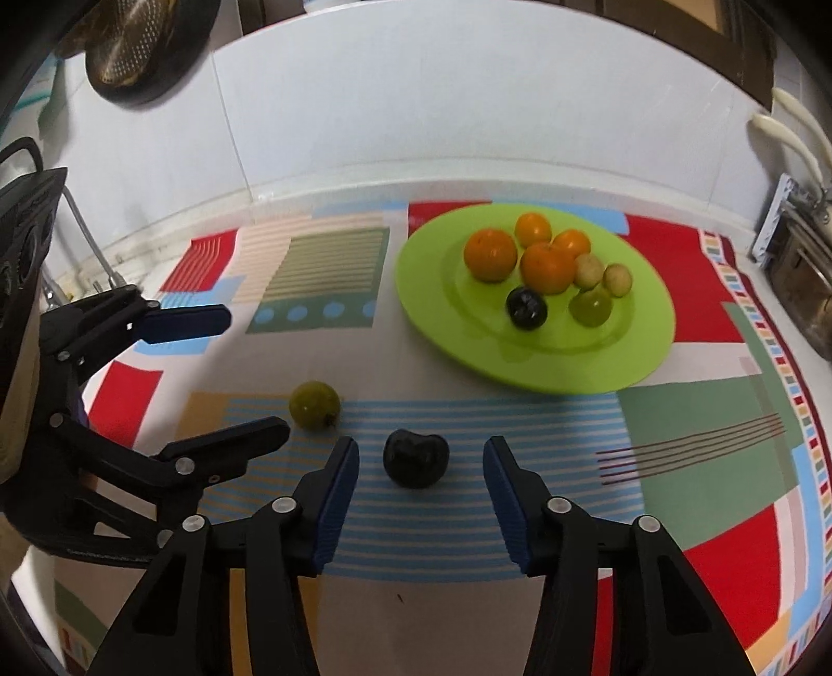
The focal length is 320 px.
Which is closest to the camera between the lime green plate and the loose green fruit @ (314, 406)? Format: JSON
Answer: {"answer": "loose green fruit"}
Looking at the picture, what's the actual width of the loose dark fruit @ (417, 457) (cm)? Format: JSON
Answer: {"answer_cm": 3.0}
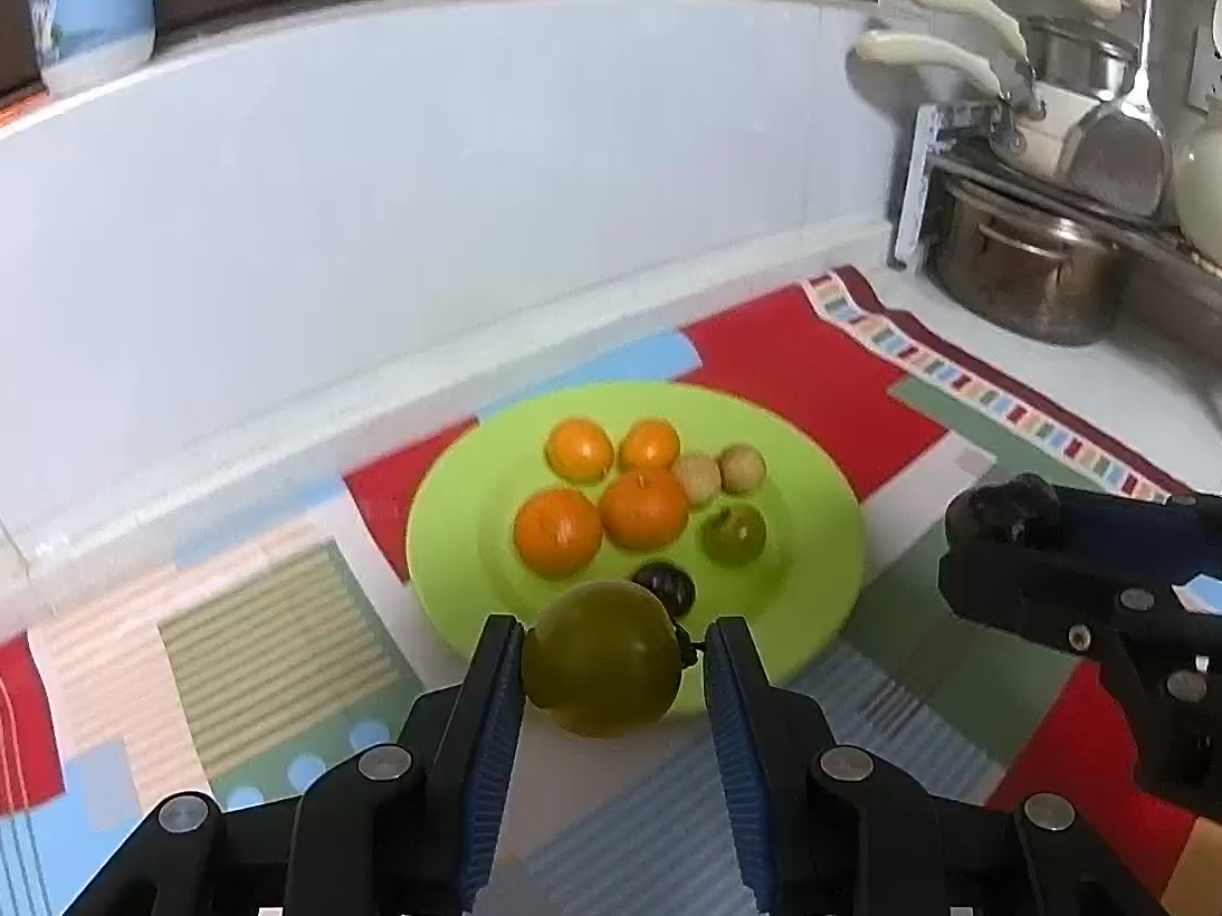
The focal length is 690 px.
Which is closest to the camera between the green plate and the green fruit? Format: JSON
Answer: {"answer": "green fruit"}
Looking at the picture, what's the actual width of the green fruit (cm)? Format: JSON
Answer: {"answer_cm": 2.6}
